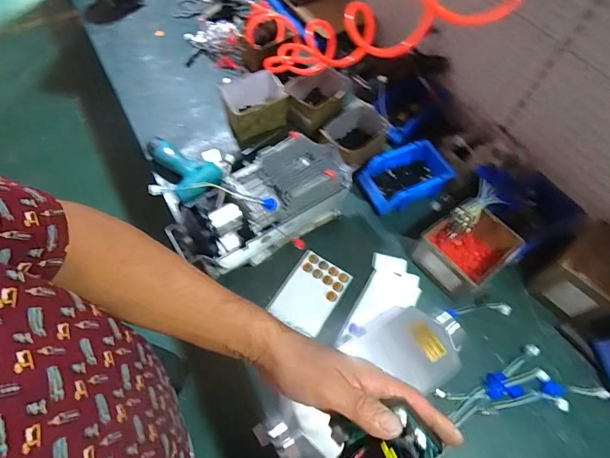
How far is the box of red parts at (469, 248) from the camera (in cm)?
77.0
